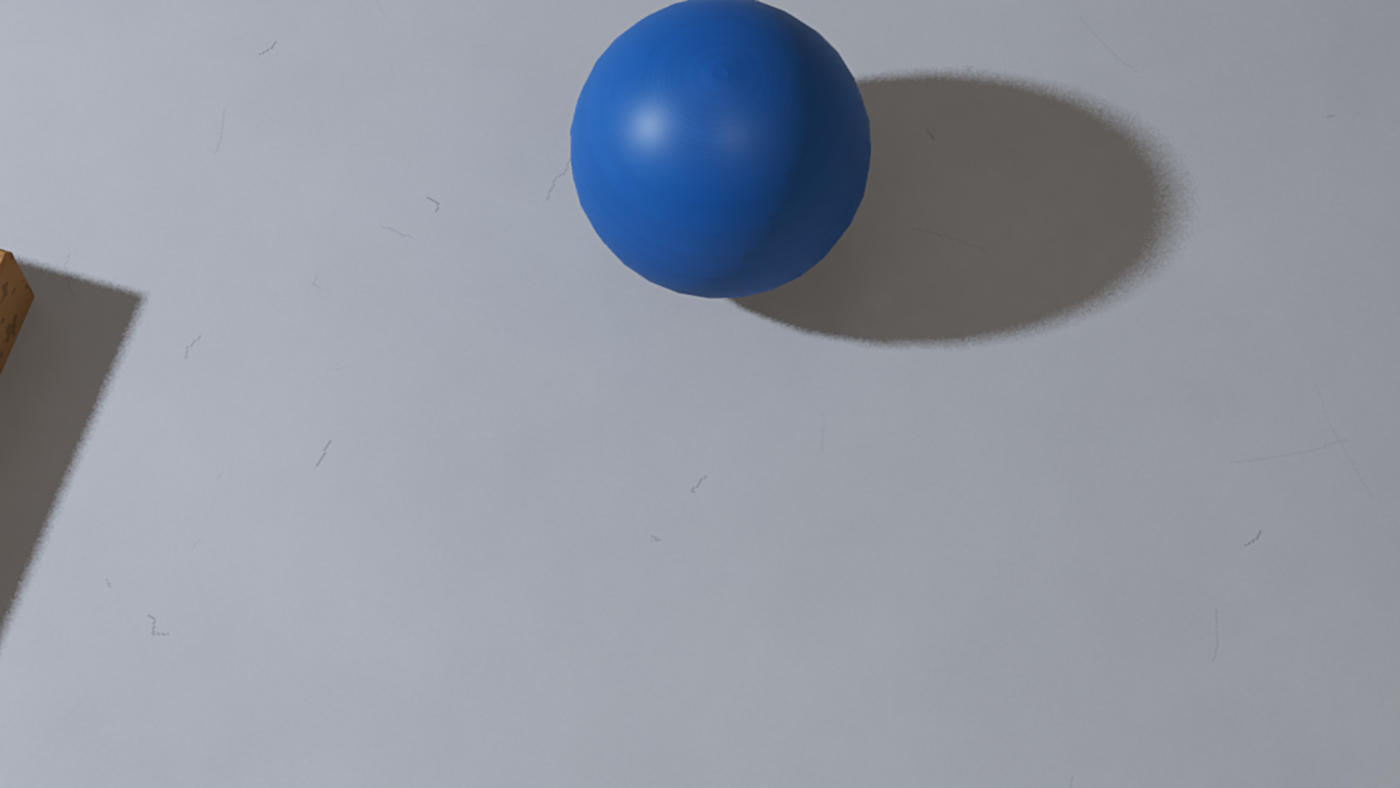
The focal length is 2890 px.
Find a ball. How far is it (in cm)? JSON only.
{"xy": [720, 147], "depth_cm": 51.6}
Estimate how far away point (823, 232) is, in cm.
53.1
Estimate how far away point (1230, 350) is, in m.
0.558
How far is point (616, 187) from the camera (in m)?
0.525
